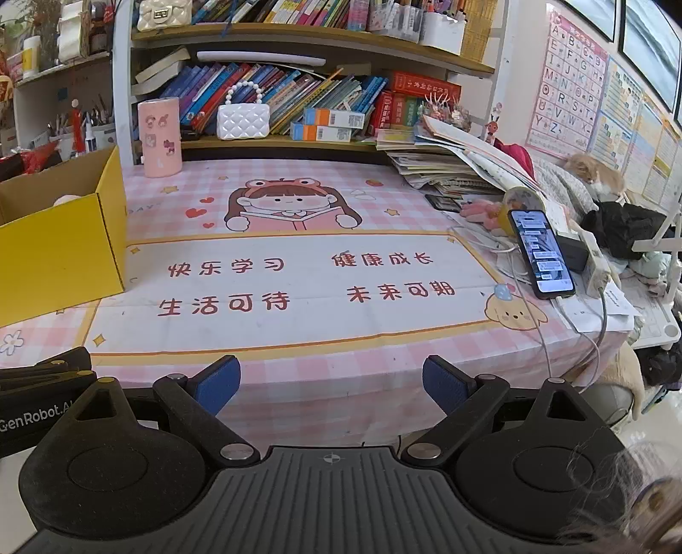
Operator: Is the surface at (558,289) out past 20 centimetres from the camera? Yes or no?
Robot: Yes
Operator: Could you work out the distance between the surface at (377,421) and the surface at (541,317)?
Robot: 25.1 centimetres
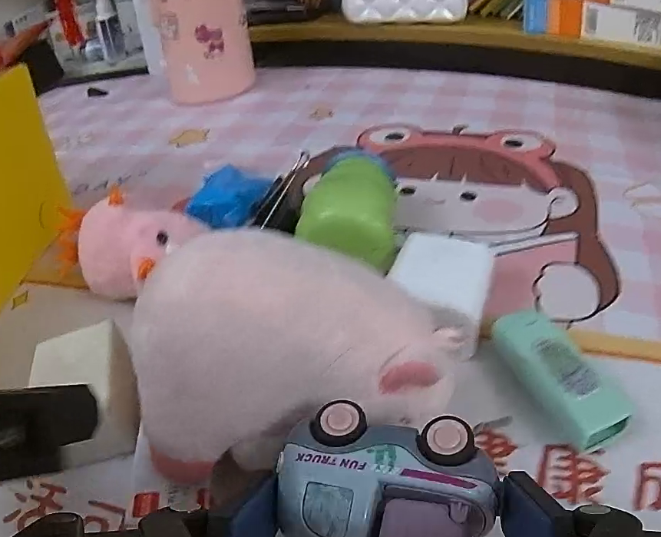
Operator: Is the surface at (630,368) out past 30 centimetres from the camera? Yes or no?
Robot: No
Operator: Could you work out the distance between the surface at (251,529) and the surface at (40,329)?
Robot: 23.3 centimetres
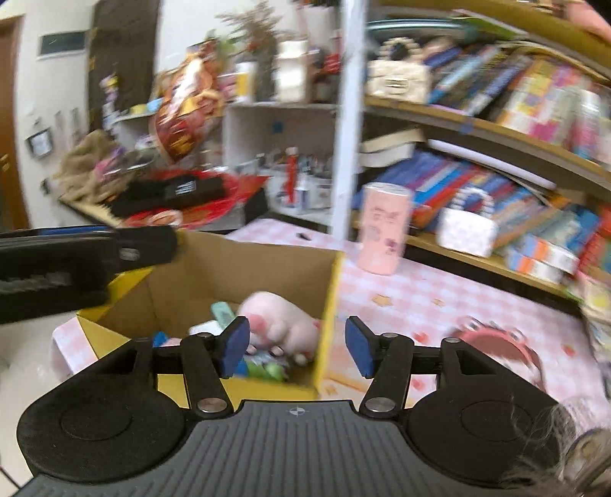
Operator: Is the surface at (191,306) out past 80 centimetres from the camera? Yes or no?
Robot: No
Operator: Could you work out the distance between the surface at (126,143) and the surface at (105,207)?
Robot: 57.9 centimetres
